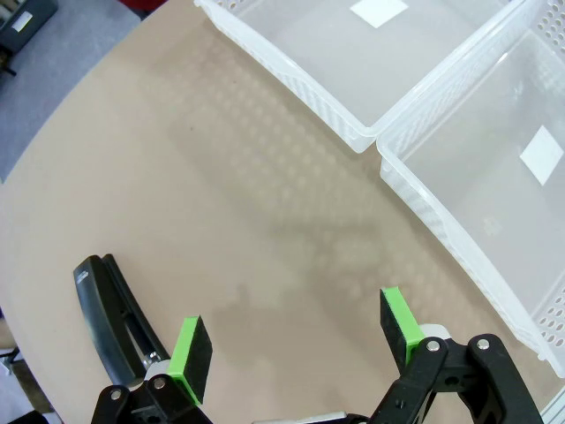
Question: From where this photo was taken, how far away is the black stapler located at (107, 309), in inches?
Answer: ~8.6 inches

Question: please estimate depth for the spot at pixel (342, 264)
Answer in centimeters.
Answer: ~23.9 centimeters

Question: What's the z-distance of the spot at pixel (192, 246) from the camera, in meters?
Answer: ~0.258 meters

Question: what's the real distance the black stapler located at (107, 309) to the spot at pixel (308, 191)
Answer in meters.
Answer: ~0.186 meters

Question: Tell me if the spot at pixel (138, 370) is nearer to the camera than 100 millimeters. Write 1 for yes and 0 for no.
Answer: 0

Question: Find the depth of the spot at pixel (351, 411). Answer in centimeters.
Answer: ~22.5 centimeters

